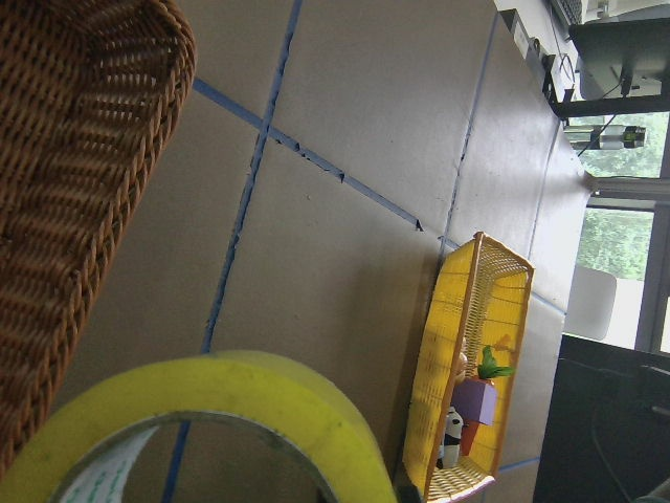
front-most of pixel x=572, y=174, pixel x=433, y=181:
pixel x=433, y=181
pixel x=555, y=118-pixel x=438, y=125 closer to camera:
pixel x=438, y=125
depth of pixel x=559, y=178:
1.177m
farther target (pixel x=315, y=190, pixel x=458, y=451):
pixel x=458, y=451
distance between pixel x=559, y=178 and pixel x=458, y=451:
0.743m
